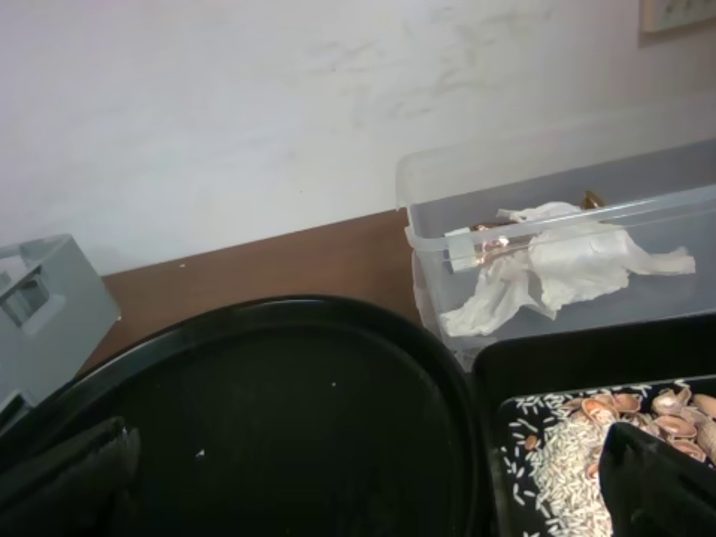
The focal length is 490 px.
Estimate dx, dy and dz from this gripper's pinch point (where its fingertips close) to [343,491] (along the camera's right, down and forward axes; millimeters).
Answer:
(-10, 96, 188)

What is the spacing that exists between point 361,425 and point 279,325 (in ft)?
0.508

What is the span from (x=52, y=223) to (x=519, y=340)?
602 mm

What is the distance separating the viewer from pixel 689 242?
0.982ft

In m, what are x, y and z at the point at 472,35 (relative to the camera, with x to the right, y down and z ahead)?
(0.126, -0.258, 0.530)

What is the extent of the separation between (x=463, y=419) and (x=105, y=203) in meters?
0.531

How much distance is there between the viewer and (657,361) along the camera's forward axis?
0.294m

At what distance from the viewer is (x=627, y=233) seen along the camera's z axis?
296 mm

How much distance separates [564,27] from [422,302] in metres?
0.369

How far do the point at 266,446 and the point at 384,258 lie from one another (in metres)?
0.253

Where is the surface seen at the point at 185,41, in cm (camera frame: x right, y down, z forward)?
(-18.7, -24.8, 52.7)

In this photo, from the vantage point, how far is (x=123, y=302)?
584 mm

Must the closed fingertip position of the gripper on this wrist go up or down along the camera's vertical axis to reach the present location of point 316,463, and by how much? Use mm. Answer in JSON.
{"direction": "down", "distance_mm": 88}

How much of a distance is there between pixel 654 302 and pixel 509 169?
0.600ft

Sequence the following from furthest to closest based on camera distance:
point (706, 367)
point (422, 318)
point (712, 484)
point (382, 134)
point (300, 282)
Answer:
point (382, 134) > point (300, 282) > point (422, 318) > point (706, 367) > point (712, 484)

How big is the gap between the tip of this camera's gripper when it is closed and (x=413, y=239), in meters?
0.223

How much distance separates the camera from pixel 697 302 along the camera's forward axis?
0.328 meters

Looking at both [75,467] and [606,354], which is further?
[606,354]

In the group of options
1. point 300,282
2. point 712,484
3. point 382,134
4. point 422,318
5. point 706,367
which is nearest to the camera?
point 712,484

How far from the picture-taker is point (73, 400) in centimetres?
41.0

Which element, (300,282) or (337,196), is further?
(337,196)

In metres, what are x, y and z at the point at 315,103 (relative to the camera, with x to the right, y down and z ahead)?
(-0.049, -0.192, 0.563)

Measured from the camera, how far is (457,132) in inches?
22.98

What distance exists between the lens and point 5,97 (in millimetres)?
551

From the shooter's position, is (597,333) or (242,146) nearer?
(597,333)

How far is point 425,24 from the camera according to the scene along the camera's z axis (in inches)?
20.63

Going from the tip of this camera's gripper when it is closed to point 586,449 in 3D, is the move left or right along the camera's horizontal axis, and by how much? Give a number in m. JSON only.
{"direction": "right", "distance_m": 0.125}
